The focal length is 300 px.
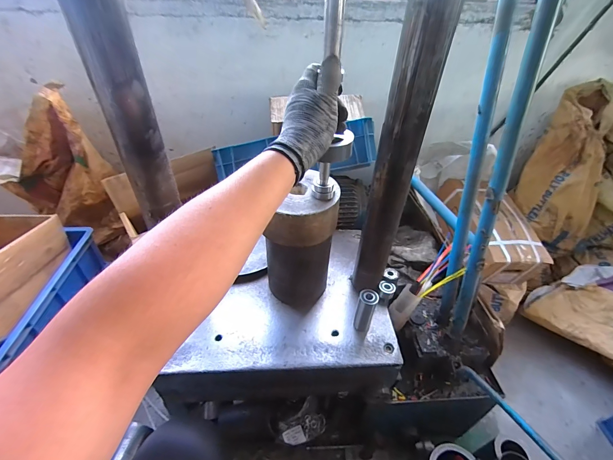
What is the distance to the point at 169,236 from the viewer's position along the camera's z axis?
257 mm

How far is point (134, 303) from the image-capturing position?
0.221 m

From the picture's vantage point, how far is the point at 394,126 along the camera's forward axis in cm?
44.1

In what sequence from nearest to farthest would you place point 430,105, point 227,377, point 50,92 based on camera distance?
point 430,105 → point 227,377 → point 50,92

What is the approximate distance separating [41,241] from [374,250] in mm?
784

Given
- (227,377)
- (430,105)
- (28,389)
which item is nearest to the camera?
(28,389)

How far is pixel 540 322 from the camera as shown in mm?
1079

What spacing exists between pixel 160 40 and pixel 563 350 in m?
1.685

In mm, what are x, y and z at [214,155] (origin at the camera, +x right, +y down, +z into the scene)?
(-249, -202, 814)

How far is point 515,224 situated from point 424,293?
57.5cm

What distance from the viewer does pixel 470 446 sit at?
33.05 inches

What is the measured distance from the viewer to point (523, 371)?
3.314 feet

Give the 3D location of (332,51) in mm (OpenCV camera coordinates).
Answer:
(32, -221, 370)

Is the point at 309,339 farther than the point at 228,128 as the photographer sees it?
No

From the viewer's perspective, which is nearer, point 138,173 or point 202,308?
point 202,308

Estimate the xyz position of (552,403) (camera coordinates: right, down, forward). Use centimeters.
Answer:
(76.9, 54.0, 93.5)

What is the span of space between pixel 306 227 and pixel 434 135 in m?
0.908

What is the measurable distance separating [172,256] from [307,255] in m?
0.306

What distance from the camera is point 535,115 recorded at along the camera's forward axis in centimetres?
112.3

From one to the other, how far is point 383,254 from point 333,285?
0.487 ft

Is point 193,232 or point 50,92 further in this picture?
point 50,92

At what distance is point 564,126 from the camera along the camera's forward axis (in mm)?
1012

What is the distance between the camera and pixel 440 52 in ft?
1.226
